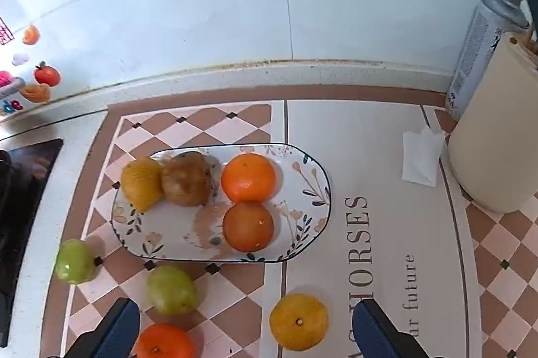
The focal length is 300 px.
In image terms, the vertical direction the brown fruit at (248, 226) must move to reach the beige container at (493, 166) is up.
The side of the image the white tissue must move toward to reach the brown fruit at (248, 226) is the left.
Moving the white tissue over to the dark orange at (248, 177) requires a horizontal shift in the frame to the left.
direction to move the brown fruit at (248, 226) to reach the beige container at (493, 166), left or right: right
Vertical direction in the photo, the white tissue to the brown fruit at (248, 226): down.
